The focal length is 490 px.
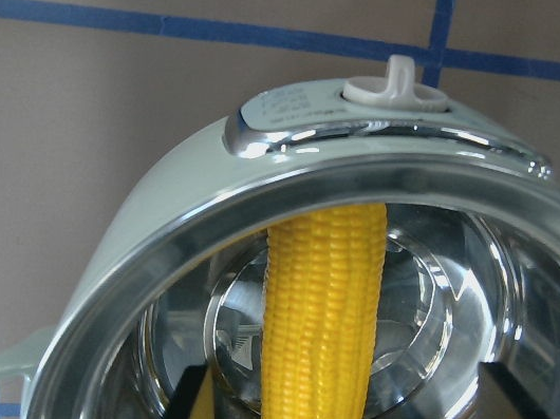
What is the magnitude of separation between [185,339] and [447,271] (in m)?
0.139

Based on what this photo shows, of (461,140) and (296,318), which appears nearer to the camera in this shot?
(461,140)

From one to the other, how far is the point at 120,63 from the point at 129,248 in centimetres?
14.2

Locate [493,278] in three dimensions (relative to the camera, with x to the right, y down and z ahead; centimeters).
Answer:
(10.7, 3.4, 23.9)

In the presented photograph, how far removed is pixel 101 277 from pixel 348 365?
115mm

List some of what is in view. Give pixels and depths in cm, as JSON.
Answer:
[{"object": "panel", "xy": [284, 106], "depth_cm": 17.8}]

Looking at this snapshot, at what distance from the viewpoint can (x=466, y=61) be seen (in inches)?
10.18

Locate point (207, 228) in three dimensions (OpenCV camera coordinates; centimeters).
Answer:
(-2.1, 0.5, 14.1)

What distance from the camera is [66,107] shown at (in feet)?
0.838

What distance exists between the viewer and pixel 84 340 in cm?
14.9

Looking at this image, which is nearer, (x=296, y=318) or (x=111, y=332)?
(x=111, y=332)

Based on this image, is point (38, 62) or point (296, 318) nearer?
point (296, 318)

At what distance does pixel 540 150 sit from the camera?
0.279 metres

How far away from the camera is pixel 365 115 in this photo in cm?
15.7

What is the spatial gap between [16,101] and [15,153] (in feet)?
0.090

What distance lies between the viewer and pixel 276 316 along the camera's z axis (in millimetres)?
211

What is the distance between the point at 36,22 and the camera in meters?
0.241

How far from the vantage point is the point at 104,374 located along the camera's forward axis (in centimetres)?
16.4
